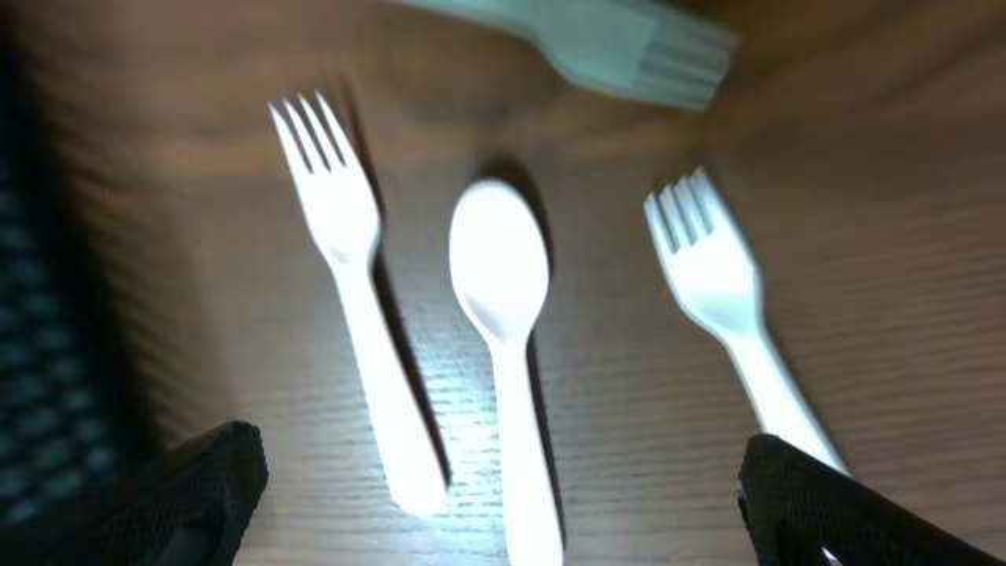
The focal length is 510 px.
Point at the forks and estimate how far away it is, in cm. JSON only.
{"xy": [362, 321], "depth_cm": 19.1}
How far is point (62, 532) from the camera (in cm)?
6.0
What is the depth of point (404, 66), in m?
0.17
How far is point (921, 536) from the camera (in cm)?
6.1
